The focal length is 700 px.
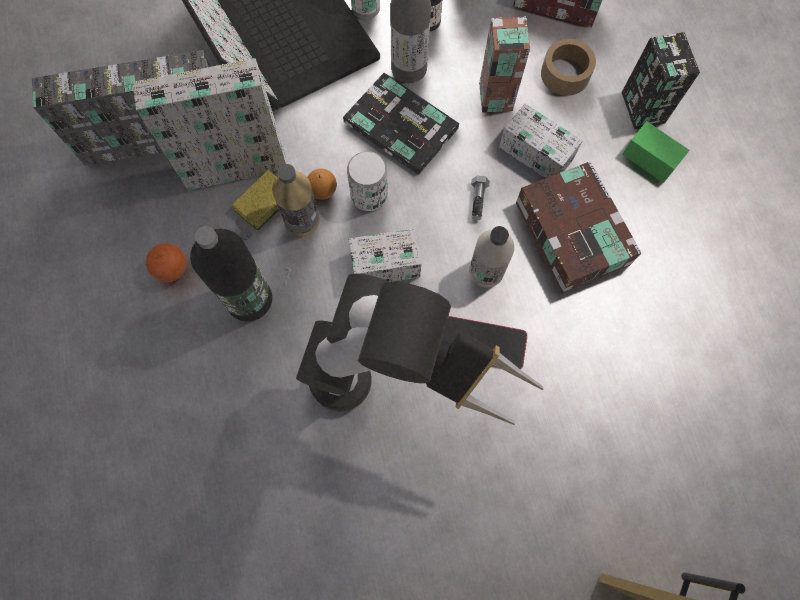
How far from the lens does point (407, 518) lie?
3.916 feet

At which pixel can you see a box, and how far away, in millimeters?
(503, 63), 1275 millimeters

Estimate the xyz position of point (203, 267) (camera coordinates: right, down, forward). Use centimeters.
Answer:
(-29.8, -4.9, 105.8)

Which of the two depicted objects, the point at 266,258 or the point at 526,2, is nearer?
the point at 266,258

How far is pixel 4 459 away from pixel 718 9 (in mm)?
1676

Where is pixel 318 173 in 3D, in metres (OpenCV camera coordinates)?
(-0.155, -0.241, 1.327)

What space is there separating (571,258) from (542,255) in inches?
3.30

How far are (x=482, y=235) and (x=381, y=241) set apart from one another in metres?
0.187

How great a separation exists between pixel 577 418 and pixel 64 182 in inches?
42.74

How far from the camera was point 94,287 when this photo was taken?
1315 mm

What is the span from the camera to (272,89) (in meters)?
1.430

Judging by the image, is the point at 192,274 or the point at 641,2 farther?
the point at 641,2

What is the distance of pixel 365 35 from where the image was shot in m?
1.469

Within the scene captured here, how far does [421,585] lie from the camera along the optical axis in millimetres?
1162

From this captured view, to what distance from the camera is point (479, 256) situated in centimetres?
120.2

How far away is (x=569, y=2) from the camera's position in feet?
4.740

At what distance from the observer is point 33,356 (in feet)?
4.185

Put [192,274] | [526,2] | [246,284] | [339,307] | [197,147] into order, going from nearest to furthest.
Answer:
[339,307]
[246,284]
[197,147]
[192,274]
[526,2]
